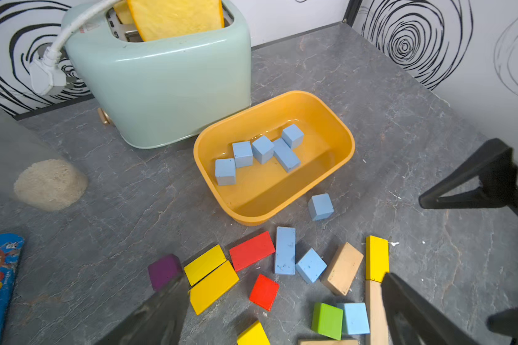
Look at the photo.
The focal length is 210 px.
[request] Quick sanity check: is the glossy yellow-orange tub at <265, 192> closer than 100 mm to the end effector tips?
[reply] No
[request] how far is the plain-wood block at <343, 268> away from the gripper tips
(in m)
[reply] Approximately 0.225 m
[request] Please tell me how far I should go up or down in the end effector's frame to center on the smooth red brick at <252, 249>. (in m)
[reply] Down by 0.149 m
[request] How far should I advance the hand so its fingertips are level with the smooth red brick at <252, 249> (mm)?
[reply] Approximately 146 mm
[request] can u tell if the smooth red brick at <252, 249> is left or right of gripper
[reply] Left
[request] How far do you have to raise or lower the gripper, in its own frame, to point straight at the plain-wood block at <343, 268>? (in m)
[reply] Down by 0.165 m
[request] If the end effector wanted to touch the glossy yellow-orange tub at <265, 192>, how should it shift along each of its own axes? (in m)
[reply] Left by 0.031 m, then down by 0.114 m, then forward by 0.227 m
